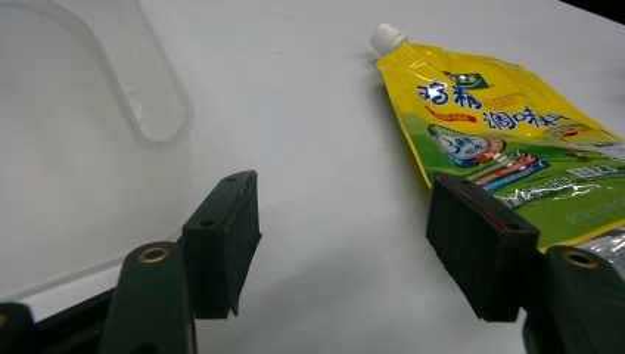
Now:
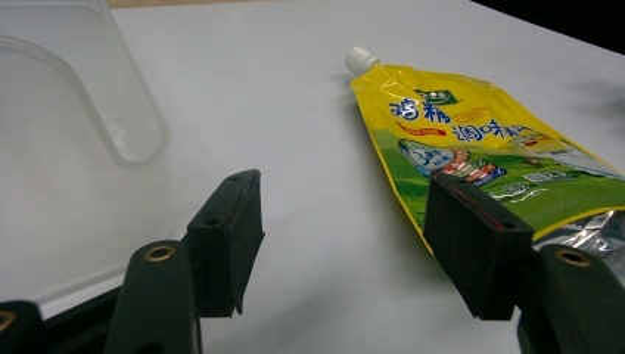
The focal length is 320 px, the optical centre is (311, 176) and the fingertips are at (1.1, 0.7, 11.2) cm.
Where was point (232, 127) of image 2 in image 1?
[251, 105]
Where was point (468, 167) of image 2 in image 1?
[503, 158]
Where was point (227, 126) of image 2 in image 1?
[246, 103]
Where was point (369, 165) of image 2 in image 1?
[396, 151]
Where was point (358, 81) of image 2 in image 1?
[385, 61]
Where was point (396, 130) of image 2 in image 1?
[425, 115]
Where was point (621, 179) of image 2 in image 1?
out of view
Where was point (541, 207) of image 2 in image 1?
[591, 205]
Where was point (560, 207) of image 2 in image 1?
[614, 206]
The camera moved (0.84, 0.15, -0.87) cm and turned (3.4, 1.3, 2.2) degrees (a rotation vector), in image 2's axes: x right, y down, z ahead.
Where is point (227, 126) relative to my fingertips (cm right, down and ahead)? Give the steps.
Match in image 1: (246, 103)
Lens distortion: small
With the camera's turn undone = (246, 103) rotated by (-3.4, -1.3, -2.2) degrees = (237, 125)
Shift in x = 237 - 227 = 10 px
Pixels from centre = 237 - 311 = -74 px
Depth = (focal length * move right - pixels from centre * move ahead) / shift = (320 * 0.84 - (-74) * (-0.87)) / 10 = (268.8 - 64.38) / 10 = 204.42 / 10 = 20.4 cm
Right of the camera = (x - centre x) * depth / focal length = (227 - 311) * 20.4 / 320 = -5.4 cm
Down from the camera = (y - centre y) * depth / focal length = (126 - 176) * 20.4 / 320 = -3.2 cm
Offset = (right, down, depth) - fingertips = (-5.4, -3.2, 20.4) - (1.1, 0.7, 11.2) = (-6.5, -3.9, 9.2) cm
Between the fingers? no
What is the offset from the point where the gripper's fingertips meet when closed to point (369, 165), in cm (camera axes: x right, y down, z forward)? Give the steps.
Match in image 1: (396, 151)
Lens distortion: small
With the camera's turn undone = (396, 151) rotated by (-3.4, -1.3, -2.2) degrees = (387, 167)
Shift in x = 387 - 369 = 18 px
Pixels from centre = 387 - 311 = 76 px
Depth = (focal length * move right - pixels from centre * move ahead) / shift = (320 * 0.84 - 76 * (-0.87)) / 18 = (268.8 - (-66.12)) / 18 = 334.92 / 18 = 18.6 cm
Right of the camera = (x - centre x) * depth / focal length = (369 - 311) * 18.6 / 320 = 3.4 cm
Down from the camera = (y - centre y) * depth / focal length = (165 - 176) * 18.6 / 320 = -0.6 cm
Offset = (right, down, depth) - fingertips = (3.4, -0.6, 18.6) - (1.1, 0.7, 11.2) = (2.3, -1.3, 7.4) cm
Between the fingers? no
